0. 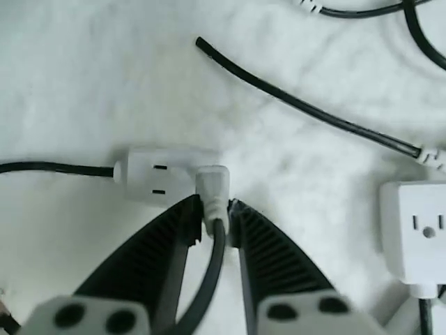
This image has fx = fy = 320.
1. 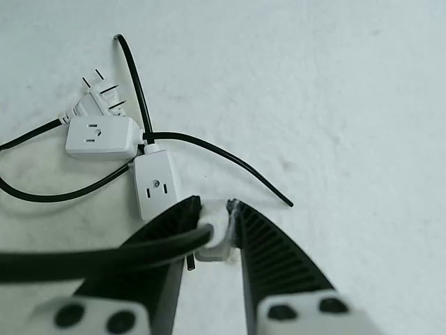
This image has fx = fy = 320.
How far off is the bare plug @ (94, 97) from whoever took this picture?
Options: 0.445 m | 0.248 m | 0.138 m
0.248 m
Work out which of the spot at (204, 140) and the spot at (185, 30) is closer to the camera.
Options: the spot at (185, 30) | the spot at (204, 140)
the spot at (204, 140)
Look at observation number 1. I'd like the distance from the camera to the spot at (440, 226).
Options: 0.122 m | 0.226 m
0.226 m
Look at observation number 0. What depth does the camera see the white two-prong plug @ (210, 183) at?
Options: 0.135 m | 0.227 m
0.135 m
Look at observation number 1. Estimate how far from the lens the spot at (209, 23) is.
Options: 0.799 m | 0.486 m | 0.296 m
0.296 m
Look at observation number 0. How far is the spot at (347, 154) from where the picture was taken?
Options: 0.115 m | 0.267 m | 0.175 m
0.175 m
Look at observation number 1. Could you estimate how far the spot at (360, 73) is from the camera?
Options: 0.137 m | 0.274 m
0.274 m
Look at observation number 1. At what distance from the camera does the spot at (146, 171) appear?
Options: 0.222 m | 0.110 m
0.222 m
